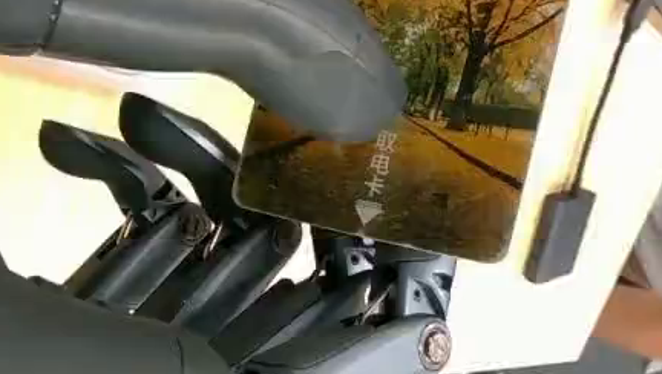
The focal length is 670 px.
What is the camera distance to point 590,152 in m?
0.488

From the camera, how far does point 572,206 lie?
474mm

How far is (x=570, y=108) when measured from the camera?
44.7 cm

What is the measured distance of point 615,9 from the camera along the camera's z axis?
1.428 feet

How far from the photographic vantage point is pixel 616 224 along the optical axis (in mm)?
569

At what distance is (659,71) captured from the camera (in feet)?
1.675

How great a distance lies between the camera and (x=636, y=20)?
1.415 feet
